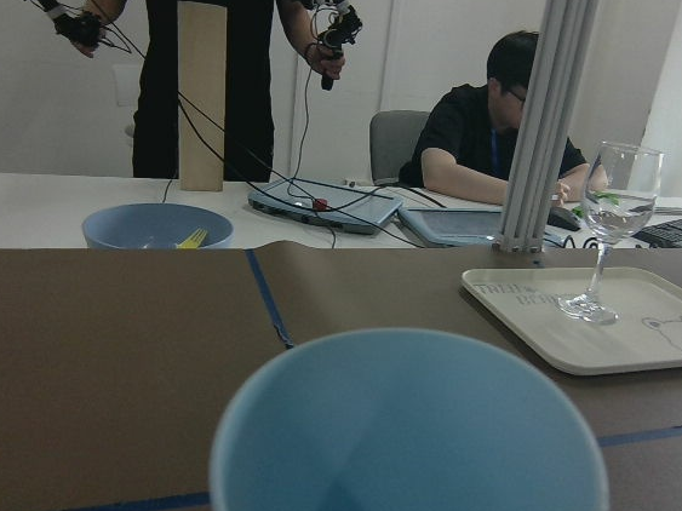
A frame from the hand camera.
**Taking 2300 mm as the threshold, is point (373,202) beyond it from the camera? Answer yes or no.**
No

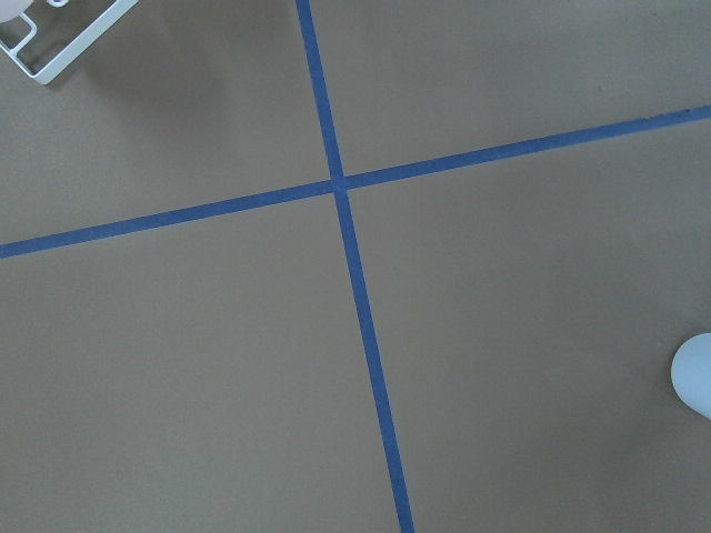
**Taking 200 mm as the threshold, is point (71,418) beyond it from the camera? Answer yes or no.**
Yes

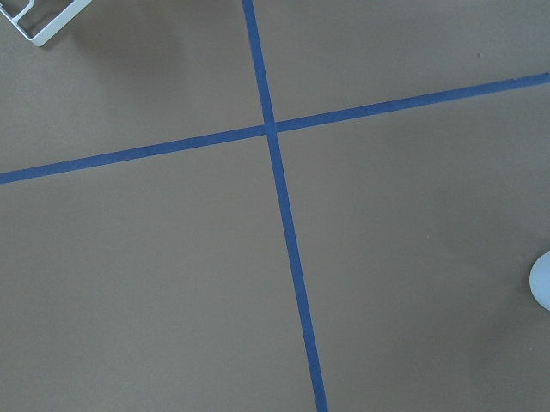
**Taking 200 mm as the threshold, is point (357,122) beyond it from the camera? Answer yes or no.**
Yes

